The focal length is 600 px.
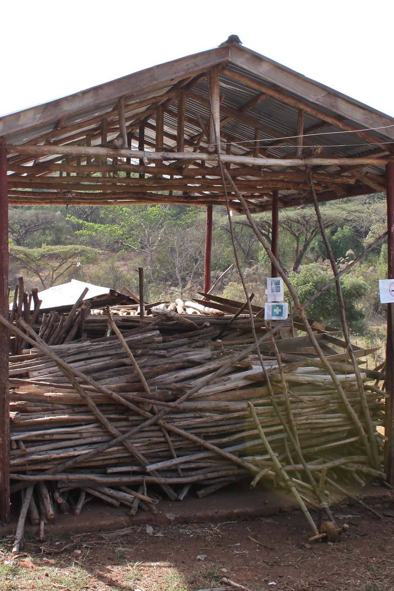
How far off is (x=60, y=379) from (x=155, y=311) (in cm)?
330

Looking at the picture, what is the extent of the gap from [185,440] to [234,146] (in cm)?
454

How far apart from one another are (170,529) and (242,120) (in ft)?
15.8

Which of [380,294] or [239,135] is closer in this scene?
[380,294]

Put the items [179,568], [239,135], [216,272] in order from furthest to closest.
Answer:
[216,272]
[239,135]
[179,568]

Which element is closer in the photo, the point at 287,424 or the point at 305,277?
the point at 287,424

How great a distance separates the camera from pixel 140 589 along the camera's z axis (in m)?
4.56

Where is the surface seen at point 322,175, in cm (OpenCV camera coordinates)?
(161, -154, 774)

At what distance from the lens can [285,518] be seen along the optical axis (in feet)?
20.0

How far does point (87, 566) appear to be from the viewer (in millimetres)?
4867

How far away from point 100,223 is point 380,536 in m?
35.4

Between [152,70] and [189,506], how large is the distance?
167 inches

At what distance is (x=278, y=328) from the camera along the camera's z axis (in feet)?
22.6

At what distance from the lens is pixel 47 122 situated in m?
5.50

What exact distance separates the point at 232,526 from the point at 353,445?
192 cm

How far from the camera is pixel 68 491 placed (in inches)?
235

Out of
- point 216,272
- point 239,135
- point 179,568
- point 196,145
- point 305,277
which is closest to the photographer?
point 179,568

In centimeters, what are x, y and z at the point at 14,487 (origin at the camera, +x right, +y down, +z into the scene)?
(-171, 180, 568)

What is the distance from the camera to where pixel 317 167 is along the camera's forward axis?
25.7 ft

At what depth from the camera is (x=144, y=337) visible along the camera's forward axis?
23.7 feet

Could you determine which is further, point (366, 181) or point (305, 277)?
point (305, 277)

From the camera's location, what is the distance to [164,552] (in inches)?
205

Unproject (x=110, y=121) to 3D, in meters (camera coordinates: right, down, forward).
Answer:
(-1.05, -2.12, 7.18)
